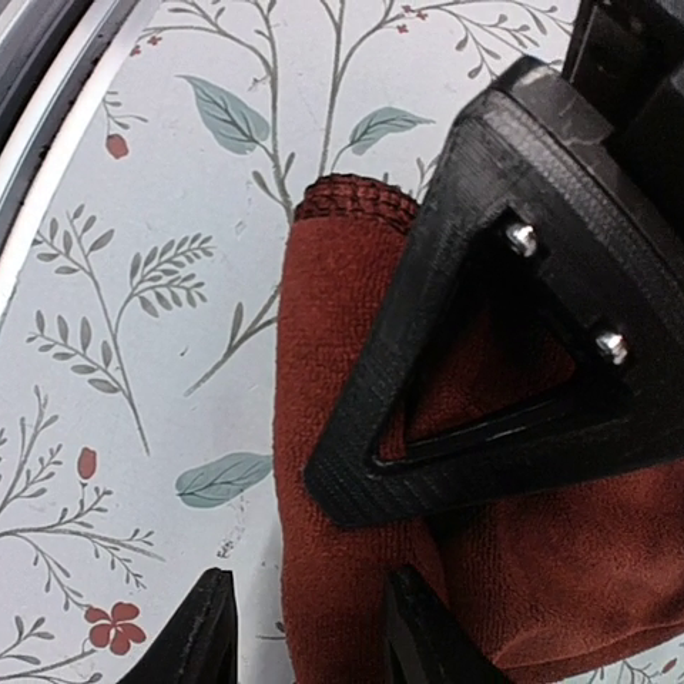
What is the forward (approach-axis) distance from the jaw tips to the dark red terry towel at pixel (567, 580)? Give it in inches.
0.5 inches
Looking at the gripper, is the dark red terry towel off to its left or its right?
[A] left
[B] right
B
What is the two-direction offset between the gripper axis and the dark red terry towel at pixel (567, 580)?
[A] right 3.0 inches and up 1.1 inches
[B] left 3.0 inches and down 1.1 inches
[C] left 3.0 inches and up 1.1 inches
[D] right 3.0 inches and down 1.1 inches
D
